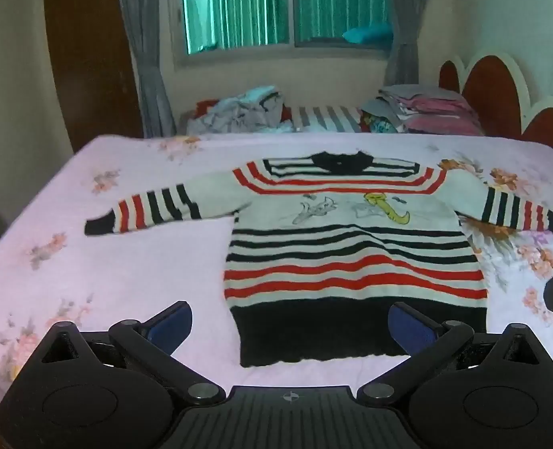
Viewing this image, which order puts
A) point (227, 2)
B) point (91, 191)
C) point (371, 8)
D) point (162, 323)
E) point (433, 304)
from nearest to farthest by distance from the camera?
point (162, 323) < point (433, 304) < point (91, 191) < point (371, 8) < point (227, 2)

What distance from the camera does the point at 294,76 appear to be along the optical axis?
195.8 cm

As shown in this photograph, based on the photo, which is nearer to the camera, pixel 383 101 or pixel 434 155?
pixel 434 155

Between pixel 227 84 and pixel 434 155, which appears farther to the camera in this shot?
pixel 227 84

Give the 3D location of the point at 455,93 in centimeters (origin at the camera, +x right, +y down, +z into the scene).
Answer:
(99.1, -74.3, 133.6)

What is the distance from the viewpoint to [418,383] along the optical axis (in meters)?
0.060

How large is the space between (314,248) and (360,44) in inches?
81.91

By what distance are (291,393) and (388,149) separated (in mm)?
823

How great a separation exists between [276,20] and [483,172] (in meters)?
2.406

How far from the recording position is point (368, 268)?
1.354 feet

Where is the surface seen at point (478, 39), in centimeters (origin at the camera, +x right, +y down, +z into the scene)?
(130.4, -123.8, 133.7)

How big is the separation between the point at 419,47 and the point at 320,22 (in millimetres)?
778

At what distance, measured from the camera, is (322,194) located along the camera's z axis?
23.73 inches

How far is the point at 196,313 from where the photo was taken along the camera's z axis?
0.391m

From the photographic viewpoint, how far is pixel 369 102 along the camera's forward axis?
1.642 meters

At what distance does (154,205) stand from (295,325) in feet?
1.319

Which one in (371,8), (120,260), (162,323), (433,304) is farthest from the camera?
(371,8)

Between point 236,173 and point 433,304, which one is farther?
point 236,173

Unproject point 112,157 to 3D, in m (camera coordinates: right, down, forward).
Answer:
(-0.513, -0.210, 0.815)

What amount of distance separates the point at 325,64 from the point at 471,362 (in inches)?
86.76

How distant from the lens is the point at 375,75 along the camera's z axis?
1928 mm

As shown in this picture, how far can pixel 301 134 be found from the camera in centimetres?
87.4

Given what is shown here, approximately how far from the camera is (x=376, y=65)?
74.23 inches
